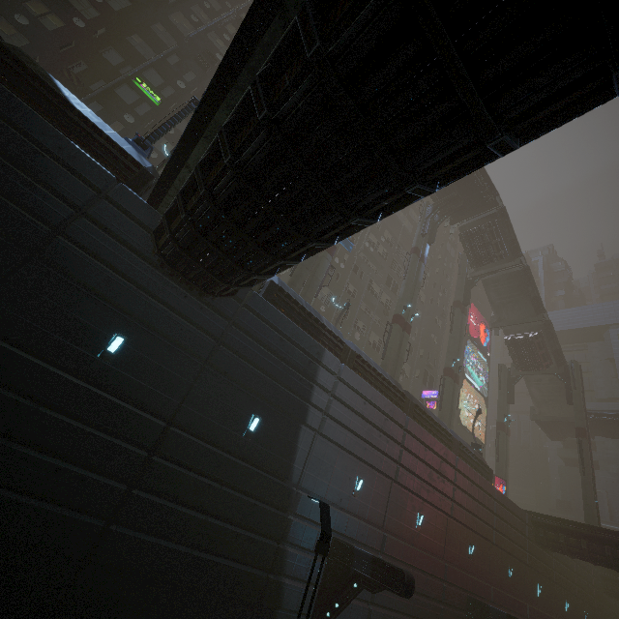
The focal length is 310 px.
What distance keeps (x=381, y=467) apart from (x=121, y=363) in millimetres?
13094

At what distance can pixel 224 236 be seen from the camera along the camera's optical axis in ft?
26.9

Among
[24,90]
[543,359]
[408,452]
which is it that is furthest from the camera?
[543,359]

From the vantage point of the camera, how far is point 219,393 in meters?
11.5

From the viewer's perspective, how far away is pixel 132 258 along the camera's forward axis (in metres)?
10.3

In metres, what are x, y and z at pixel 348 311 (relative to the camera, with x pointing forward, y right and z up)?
(33.97, 4.30, -0.27)

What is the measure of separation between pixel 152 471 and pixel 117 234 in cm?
762

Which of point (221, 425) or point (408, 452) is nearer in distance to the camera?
point (221, 425)

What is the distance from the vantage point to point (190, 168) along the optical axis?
9.34m

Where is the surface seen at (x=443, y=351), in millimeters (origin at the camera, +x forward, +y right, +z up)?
(49531, 21438, -6733)

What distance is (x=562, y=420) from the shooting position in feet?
128

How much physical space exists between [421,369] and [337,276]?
16.1 m

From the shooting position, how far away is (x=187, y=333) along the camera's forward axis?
11000mm

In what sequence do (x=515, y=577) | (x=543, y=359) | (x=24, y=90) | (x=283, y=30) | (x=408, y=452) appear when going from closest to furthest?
1. (x=283, y=30)
2. (x=24, y=90)
3. (x=408, y=452)
4. (x=515, y=577)
5. (x=543, y=359)

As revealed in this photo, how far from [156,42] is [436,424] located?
37.1 m

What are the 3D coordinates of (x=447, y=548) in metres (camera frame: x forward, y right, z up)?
(18.30, 8.15, -14.15)

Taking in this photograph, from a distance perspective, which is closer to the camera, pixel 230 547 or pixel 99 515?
pixel 99 515

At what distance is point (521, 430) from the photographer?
198ft

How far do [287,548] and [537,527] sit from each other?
2595cm

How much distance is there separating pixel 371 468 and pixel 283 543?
572 cm

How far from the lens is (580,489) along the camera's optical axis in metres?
45.2

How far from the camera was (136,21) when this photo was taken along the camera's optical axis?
24625 millimetres

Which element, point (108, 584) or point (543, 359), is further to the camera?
point (543, 359)
